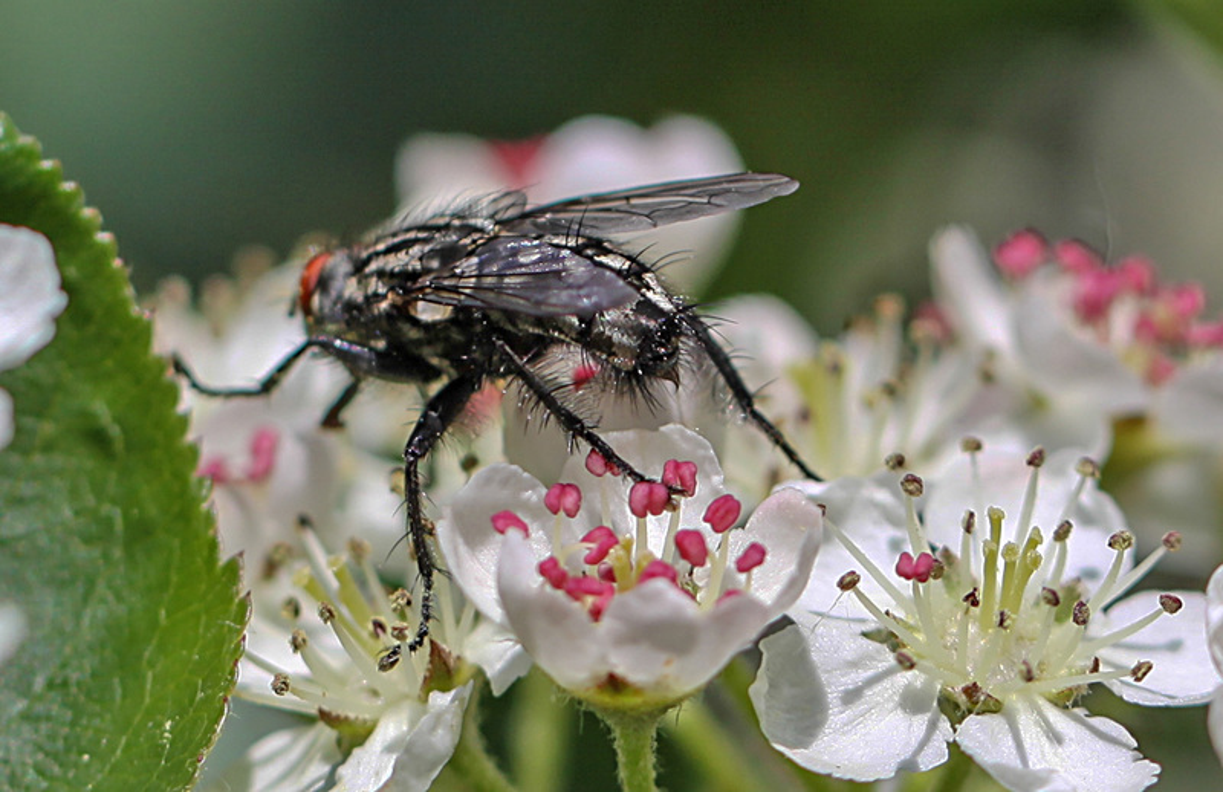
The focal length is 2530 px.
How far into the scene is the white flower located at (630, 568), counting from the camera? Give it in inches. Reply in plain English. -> Around 2.6 in.
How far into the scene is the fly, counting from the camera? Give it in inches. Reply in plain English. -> Around 2.8 in.
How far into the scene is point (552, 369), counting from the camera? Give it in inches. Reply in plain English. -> Around 2.9 in.
